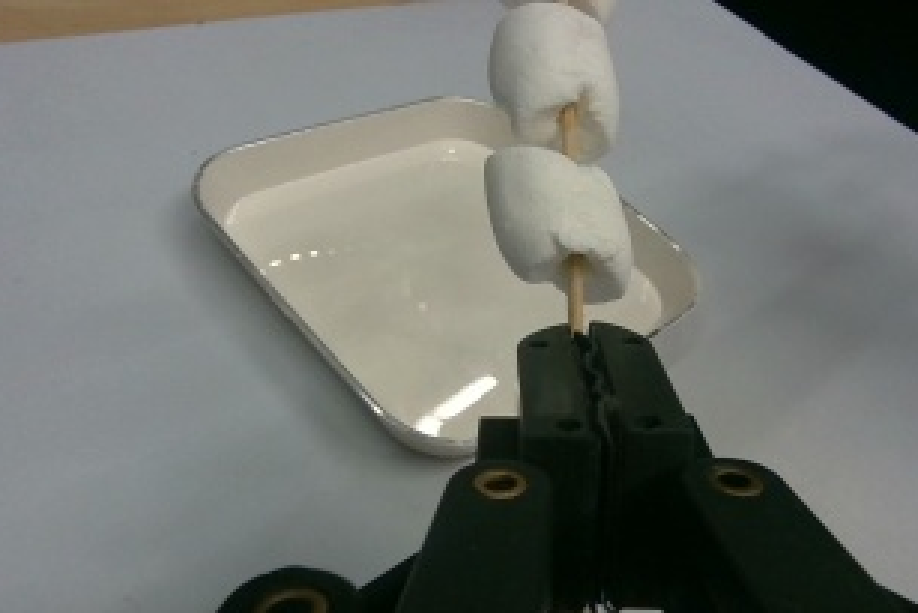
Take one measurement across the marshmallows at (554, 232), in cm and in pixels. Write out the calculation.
Physical size: about 1.8 cm
Edges: (541, 282), (573, 164)
Size in pixels = sqrt((573 - 541)^2 + (282 - 164)^2) = 122 px
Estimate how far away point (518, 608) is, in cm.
5.6
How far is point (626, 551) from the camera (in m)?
0.082
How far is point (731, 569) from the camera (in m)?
0.061
